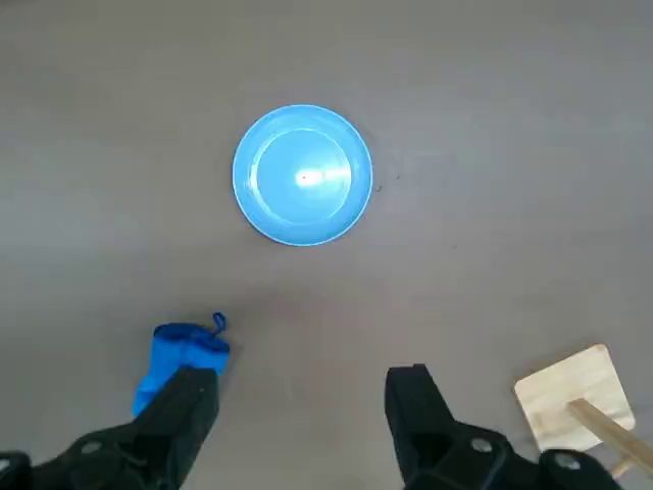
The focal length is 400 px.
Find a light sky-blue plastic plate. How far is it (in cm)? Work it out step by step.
Pixel: (302, 162)
Opposite edges: (302, 105), (302, 245)
Apparent span = 245 − 105 = 140 px
Physical span ≈ 19.8 cm
Distance from the camera = focal length × physical span ÷ apparent span = 400 × 19.8 ÷ 140 = 56.6 cm
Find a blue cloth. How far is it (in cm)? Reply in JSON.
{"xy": [180, 344], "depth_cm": 56.1}
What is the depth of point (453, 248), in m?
0.605
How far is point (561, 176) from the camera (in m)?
0.598
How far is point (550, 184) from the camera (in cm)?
59.9
